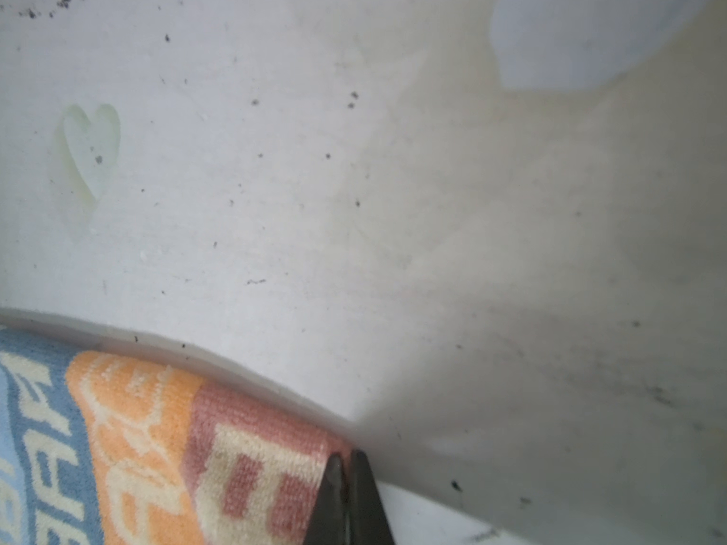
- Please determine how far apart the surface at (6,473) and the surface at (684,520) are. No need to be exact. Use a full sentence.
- The Euclidean distance from the surface at (6,473) to the surface at (684,520) measures 29 cm.
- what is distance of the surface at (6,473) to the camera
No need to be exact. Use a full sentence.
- The camera is separated from the surface at (6,473) by 16 cm.
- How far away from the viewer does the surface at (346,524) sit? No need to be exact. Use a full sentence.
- The surface at (346,524) has a depth from the camera of 7 cm.
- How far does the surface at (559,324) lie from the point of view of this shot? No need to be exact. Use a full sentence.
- The surface at (559,324) appears at a camera distance of 8 cm.
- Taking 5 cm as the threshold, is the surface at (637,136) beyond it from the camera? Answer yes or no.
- yes
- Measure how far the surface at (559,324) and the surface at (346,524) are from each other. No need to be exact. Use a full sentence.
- Measured in 3D, the distance from the surface at (559,324) to the surface at (346,524) is 7 cm.
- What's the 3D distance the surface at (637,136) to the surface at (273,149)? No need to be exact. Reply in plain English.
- Straight-line distance, the surface at (637,136) to the surface at (273,149): 9 cm.
